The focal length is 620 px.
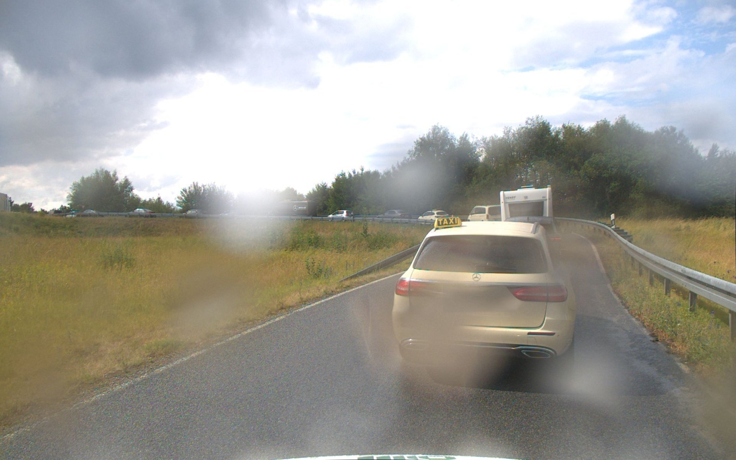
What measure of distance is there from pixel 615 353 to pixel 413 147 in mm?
72537

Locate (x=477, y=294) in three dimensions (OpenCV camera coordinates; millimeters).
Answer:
(940, 590, 5655)

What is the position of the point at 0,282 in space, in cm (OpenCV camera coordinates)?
(-871, 125, 1441)

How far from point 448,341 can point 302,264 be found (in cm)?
1572

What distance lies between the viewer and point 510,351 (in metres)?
5.53

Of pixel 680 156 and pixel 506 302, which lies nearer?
pixel 506 302

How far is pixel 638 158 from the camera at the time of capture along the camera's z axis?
60.3 m

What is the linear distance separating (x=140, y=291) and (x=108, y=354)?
5920mm

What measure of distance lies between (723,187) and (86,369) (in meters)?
69.1

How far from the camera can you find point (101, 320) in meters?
9.80

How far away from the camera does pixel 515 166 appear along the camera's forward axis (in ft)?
224

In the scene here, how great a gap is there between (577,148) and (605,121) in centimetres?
707

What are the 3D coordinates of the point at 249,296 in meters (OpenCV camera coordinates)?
(-2.68, 1.44, 13.28)

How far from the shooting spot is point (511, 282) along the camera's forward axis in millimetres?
5580

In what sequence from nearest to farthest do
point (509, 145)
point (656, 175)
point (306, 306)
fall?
point (306, 306) → point (656, 175) → point (509, 145)

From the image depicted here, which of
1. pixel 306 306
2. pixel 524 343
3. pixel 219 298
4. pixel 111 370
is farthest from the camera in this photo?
pixel 219 298

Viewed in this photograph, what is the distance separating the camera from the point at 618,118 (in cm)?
7616

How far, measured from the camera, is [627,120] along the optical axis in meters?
76.0

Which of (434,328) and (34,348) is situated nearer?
(434,328)

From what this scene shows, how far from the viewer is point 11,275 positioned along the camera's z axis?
49.6ft

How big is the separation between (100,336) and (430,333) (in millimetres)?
5236

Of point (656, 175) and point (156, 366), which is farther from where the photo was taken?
point (656, 175)

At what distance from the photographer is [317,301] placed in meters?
11.5
